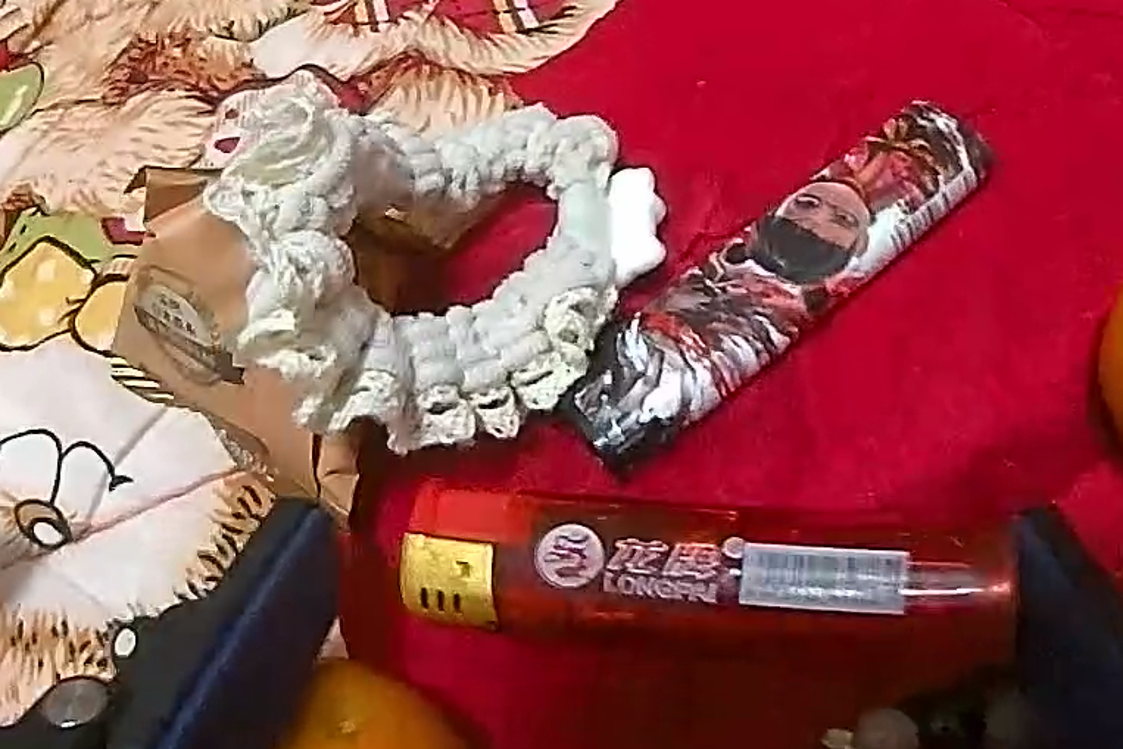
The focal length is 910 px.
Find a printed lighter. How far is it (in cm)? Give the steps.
Location: (786, 290)
Edge pixels: (739, 232), (811, 326)
Apparent size = √((811 − 739)² + (326 − 232)²) = 118 px
Actual size ≈ 1.8 cm
Depth = focal length × actual size ÷ apparent size = 910 × 1.8 ÷ 118 = 13.9 cm
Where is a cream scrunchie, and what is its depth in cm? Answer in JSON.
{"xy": [433, 275], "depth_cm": 14.6}
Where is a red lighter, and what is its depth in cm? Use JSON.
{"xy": [713, 577], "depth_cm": 10.0}
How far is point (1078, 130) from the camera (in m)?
0.151
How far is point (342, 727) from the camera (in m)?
0.085
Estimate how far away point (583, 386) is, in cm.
12.4
